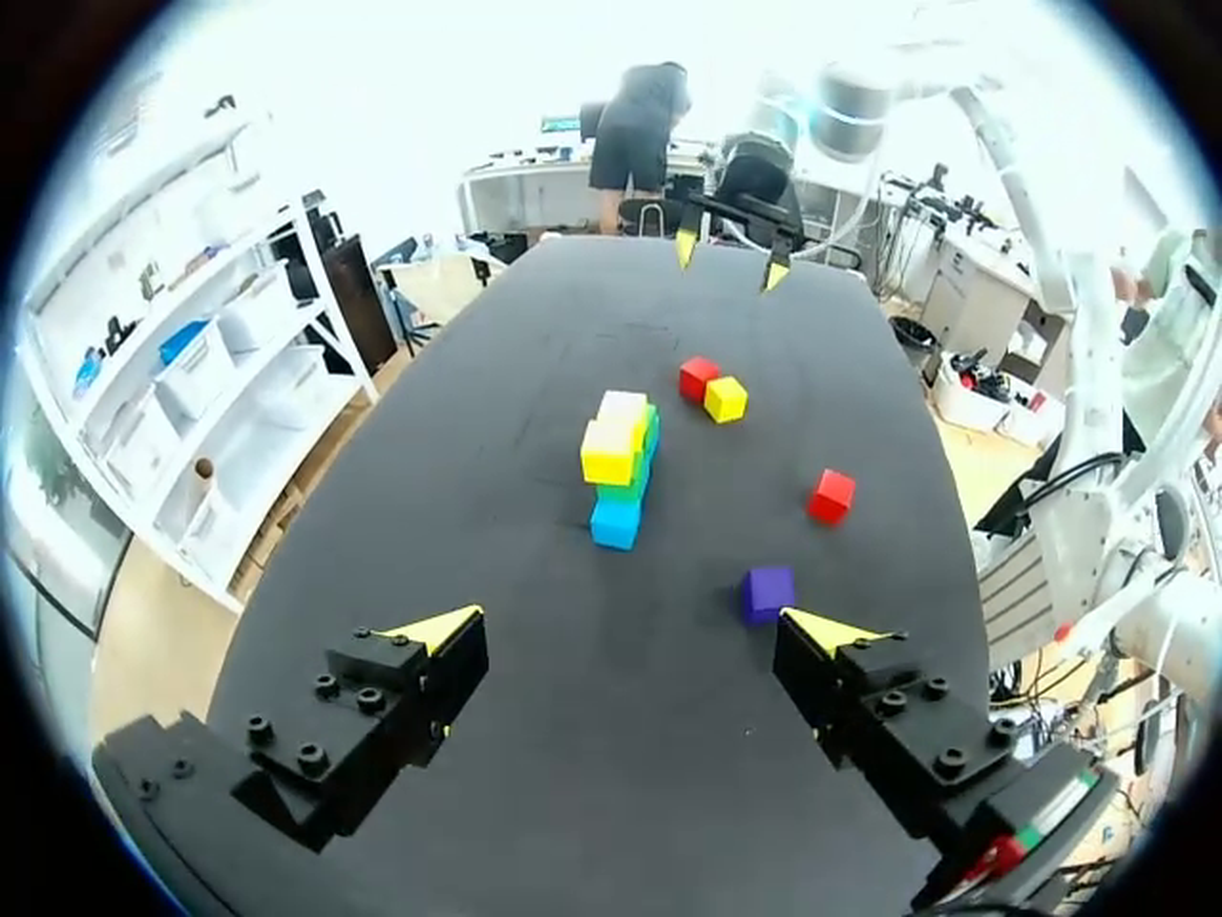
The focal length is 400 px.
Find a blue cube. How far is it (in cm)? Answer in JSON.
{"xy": [617, 516], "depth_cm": 28.6}
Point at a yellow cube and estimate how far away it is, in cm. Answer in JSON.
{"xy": [608, 449], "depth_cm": 24.8}
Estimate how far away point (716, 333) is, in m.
0.497
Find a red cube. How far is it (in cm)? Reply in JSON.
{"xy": [829, 501], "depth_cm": 29.6}
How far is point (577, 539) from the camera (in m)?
0.309
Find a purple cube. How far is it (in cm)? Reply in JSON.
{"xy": [770, 593], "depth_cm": 24.6}
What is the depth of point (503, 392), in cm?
42.5
